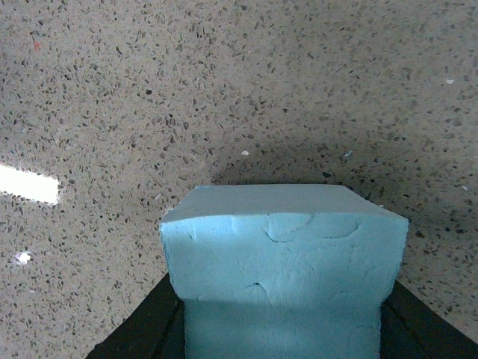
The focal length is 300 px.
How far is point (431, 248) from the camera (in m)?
0.127
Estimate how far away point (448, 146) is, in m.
0.122
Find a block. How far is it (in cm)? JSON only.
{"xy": [282, 269], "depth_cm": 6.9}
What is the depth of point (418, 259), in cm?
12.8
